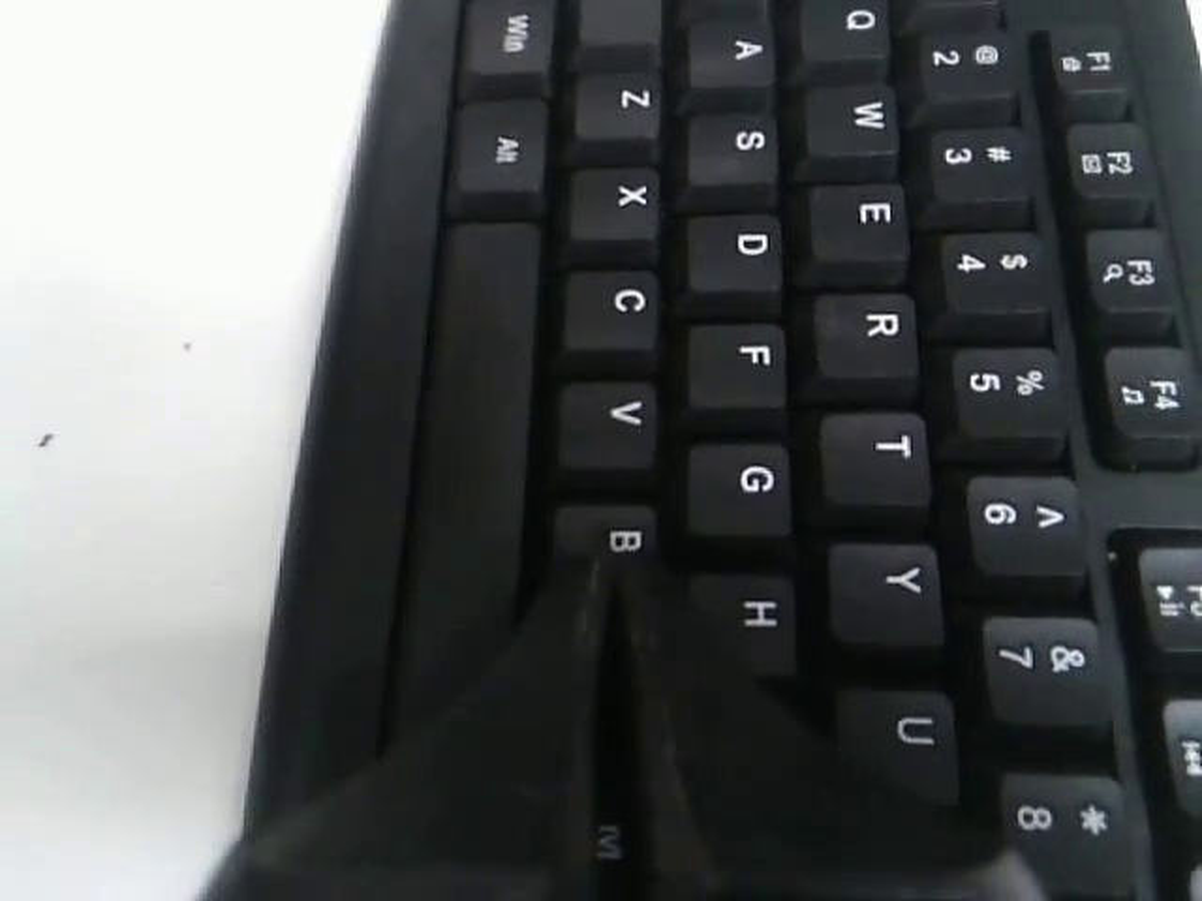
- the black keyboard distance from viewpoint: 13.9 cm
